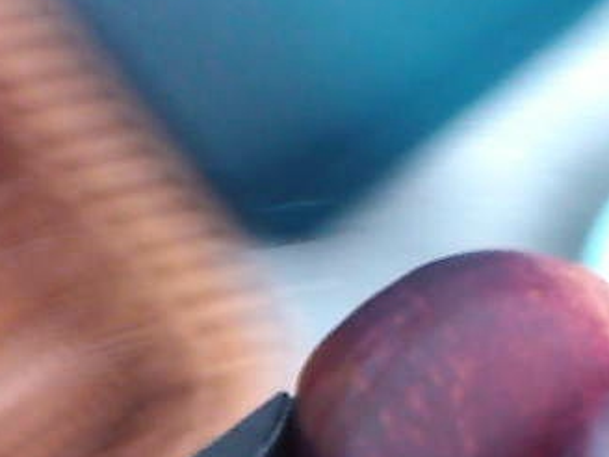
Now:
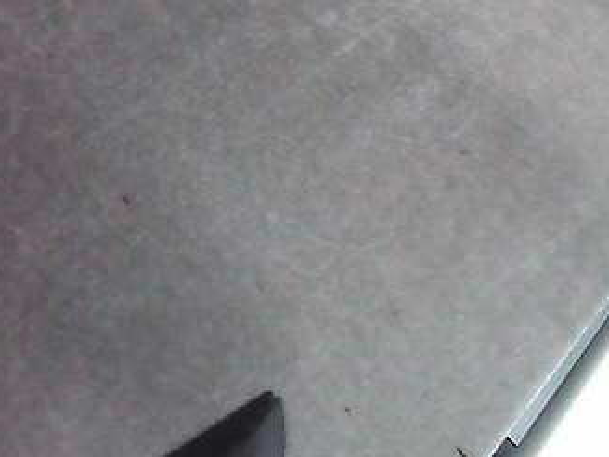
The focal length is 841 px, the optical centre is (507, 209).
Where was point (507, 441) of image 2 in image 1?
out of view
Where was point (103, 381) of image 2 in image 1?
out of view
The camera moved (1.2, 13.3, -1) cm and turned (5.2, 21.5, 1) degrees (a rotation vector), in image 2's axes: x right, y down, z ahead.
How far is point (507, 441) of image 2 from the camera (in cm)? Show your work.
In image 1: out of view, so can't triangulate
Depth by eye ~ 31.1 cm
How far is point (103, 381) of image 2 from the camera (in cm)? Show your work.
In image 1: out of view, so can't triangulate
Depth by eye ~ 24.6 cm
